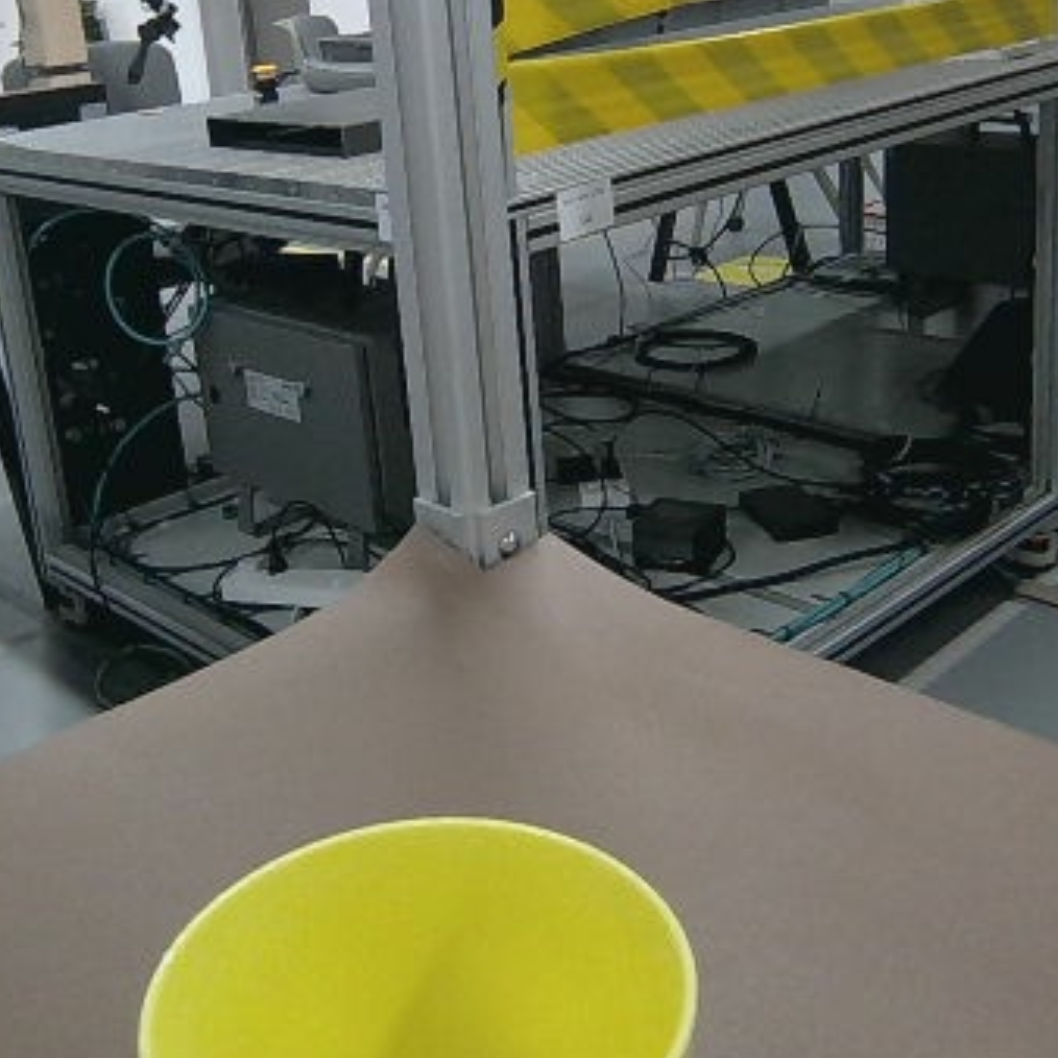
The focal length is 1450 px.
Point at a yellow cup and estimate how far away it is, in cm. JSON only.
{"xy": [424, 946], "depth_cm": 24.0}
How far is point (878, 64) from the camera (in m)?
1.837
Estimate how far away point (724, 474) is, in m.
2.500
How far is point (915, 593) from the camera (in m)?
2.026
